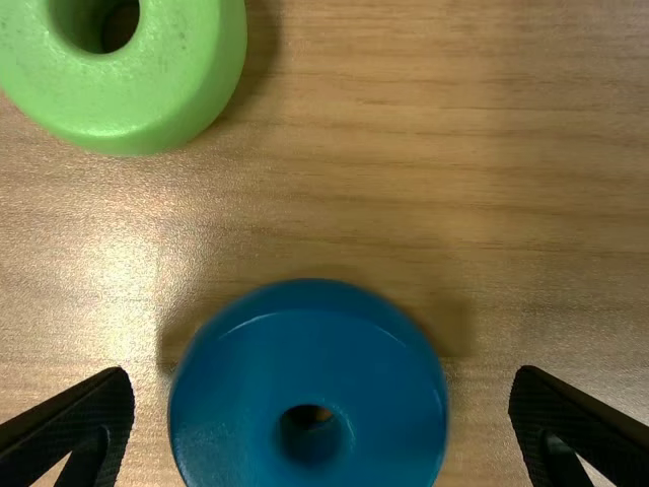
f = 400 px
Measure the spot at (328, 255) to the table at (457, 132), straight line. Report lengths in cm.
about 4.4 centimetres

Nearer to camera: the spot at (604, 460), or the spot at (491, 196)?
the spot at (604, 460)

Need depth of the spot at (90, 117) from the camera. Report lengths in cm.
about 7.8 centimetres

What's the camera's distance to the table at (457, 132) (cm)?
about 9.6 centimetres

